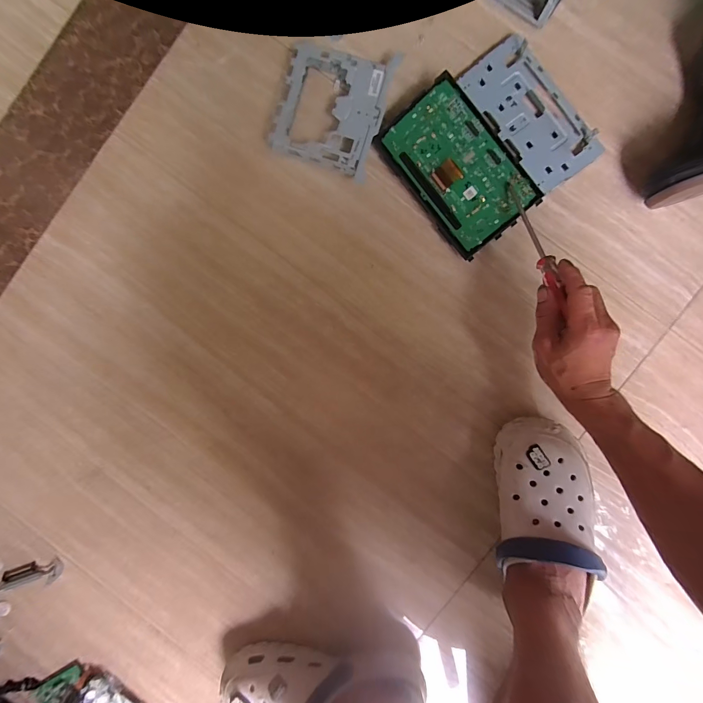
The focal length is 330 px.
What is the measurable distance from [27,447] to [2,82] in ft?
1.759

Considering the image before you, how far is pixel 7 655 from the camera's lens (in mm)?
491

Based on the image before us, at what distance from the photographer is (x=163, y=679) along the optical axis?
483 millimetres

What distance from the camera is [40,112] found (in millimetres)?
472

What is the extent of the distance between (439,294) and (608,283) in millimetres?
231

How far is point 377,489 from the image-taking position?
46.5cm

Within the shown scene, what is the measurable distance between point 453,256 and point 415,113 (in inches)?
7.34

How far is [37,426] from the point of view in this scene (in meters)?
0.479

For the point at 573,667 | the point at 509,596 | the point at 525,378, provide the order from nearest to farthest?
the point at 573,667
the point at 509,596
the point at 525,378

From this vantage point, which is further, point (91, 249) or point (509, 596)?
point (91, 249)

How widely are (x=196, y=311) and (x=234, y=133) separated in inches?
10.22

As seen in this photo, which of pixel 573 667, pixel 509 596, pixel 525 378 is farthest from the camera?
pixel 525 378

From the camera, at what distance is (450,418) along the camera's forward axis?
0.447 meters

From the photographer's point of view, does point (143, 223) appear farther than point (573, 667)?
Yes

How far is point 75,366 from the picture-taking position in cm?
47.6

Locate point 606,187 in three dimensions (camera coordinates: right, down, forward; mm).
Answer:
(342, -220, 440)

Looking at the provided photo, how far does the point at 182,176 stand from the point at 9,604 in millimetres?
681

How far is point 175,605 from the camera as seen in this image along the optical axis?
479 mm

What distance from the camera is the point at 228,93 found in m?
0.465

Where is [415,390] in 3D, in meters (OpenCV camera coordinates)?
(0.088, 0.054, 0.453)

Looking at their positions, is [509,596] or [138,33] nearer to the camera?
[509,596]

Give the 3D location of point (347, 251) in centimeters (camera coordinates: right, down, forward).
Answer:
(-0.5, -13.9, 45.7)

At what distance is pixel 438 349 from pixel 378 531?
0.270 metres
